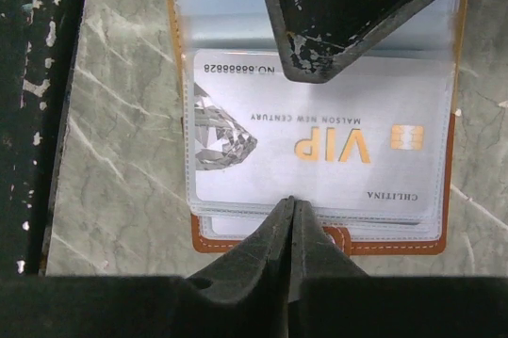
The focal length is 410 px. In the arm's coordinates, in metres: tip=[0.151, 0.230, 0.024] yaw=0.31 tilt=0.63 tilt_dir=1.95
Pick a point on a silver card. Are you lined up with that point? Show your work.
Silver card: at (317, 136)
Spot straight below the gripper: (297, 193)
Error right in the picture ≈ 0.009 m
Error up in the picture ≈ 0.027 m
Picture right, in the arm's axes = (cos(yaw), sin(yaw)) = (cos(0.31), sin(0.31)) = (0.952, 0.305)
Picture up, in the arm's axes = (-sin(yaw), cos(yaw)) = (-0.305, 0.952)
Move = error right × picture right + error up × picture up = 0.009 × (0.952, 0.305) + 0.027 × (-0.305, 0.952) = (0.000, 0.028) m
New position = tip + move = (0.151, 0.230) + (0.000, 0.028) = (0.151, 0.258) m
Distance to move = √(0.000² + 0.028²) = 0.028 m
Lined up (within 0.02 m)? 0.028 ≥ 0.02, so no
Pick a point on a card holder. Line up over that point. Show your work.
Card holder: at (202, 236)
Spot straight below the gripper: (297, 193)
Error right in the picture ≈ -0.039 m
Error up in the picture ≈ -0.018 m
Picture right, in the arm's axes = (cos(yaw), sin(yaw)) = (cos(0.31), sin(0.31)) = (0.952, 0.305)
Picture up, in the arm's axes = (-sin(yaw), cos(yaw)) = (-0.305, 0.952)
Move = error right × picture right + error up × picture up = -0.039 × (0.952, 0.305) + (-0.018) × (-0.305, 0.952) = (-0.032, -0.029) m
New position = tip + move = (0.151, 0.230) + (-0.032, -0.029) = (0.119, 0.201) m
Distance to move = √((-0.032)² + (-0.029)²) = 0.043 m
Lined up before moving (within 0.02 m)? 0.043 ≥ 0.02, so no
